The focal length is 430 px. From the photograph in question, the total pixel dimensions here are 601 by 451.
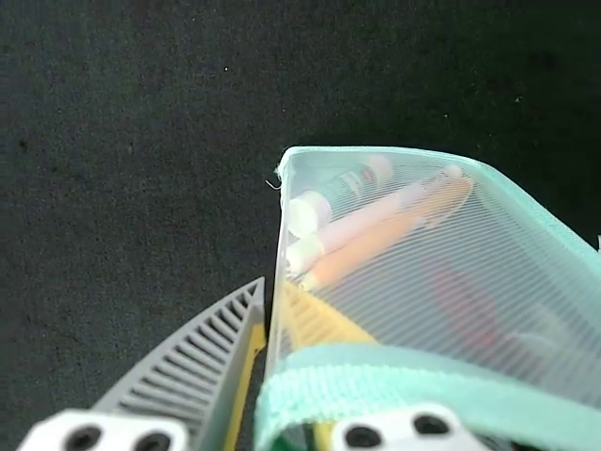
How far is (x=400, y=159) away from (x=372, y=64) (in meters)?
0.055

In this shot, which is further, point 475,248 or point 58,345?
point 58,345

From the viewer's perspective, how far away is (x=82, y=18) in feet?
0.756

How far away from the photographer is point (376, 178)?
0.715ft

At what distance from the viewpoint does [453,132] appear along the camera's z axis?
23.7cm

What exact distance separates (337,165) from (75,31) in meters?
0.159

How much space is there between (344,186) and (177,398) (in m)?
0.150

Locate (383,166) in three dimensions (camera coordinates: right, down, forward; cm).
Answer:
(4.8, -2.7, 21.8)

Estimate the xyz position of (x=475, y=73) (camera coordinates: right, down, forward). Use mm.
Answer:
(99, -79, 231)

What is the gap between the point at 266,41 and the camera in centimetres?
23.0

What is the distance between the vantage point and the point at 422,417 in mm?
75

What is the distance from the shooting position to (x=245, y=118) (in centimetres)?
23.9

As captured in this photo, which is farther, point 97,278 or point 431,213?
point 97,278

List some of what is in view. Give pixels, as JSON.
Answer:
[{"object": "translucent mint-green striped pouch", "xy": [440, 281]}]

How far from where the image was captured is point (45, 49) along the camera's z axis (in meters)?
0.235

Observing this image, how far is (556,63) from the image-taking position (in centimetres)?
22.8

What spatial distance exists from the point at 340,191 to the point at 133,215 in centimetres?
12.5
